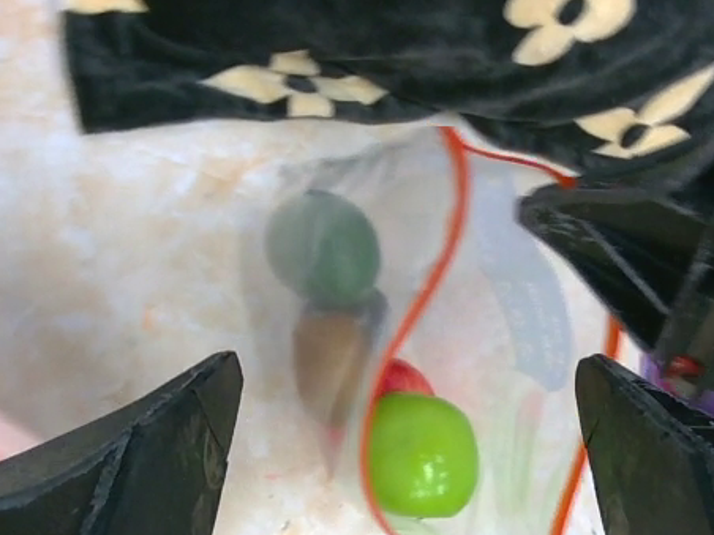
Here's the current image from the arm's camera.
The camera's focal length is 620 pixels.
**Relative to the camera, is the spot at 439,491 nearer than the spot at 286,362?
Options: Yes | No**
Yes

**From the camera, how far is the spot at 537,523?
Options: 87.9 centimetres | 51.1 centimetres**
51.1 centimetres

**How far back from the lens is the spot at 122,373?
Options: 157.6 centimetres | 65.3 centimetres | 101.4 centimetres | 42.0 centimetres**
42.0 centimetres

